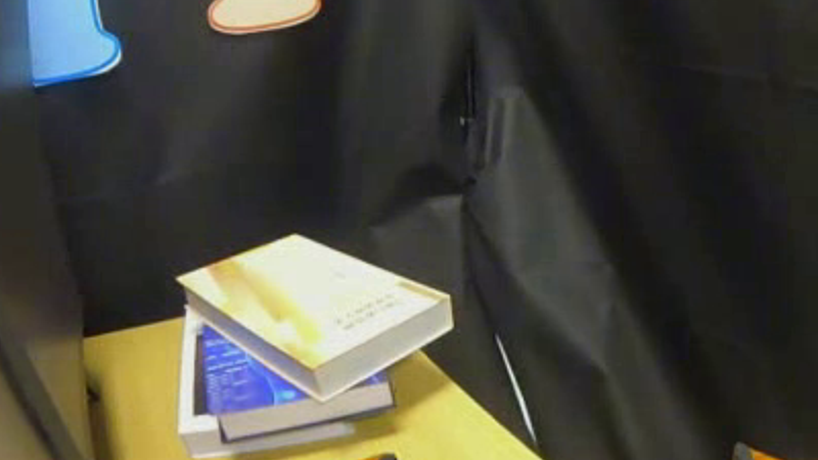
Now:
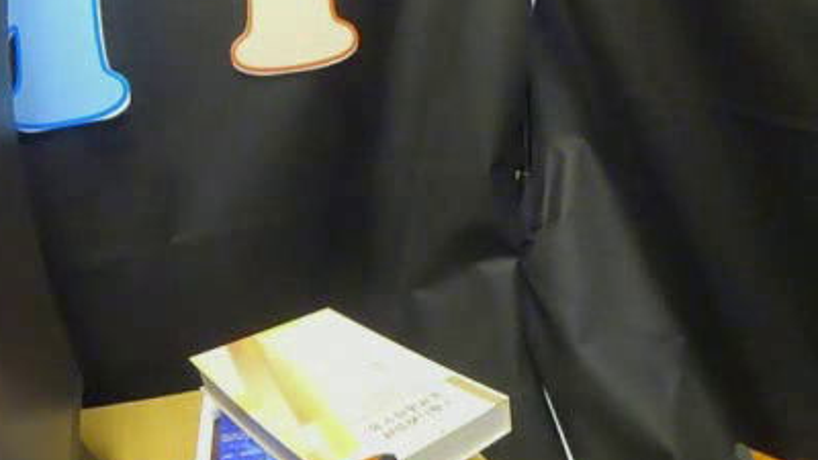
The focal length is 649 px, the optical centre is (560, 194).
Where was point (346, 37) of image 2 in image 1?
[310, 0]
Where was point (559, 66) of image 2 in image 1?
[499, 24]
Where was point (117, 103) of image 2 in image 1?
[109, 59]
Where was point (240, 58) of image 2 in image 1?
[216, 19]
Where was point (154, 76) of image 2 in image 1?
[140, 36]
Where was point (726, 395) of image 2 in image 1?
[652, 321]
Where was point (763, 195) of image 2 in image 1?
[671, 131]
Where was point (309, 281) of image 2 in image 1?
[279, 210]
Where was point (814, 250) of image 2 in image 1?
[715, 178]
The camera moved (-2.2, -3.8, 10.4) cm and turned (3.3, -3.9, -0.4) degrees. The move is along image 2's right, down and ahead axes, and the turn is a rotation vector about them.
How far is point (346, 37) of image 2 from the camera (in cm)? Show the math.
Same point in image 1: (310, 0)
Lens distortion: too large to triangulate
Depth ≈ 74.2 cm
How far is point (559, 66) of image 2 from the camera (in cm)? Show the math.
Same point in image 1: (499, 24)
Lens distortion: too large to triangulate
Depth ≈ 79.6 cm
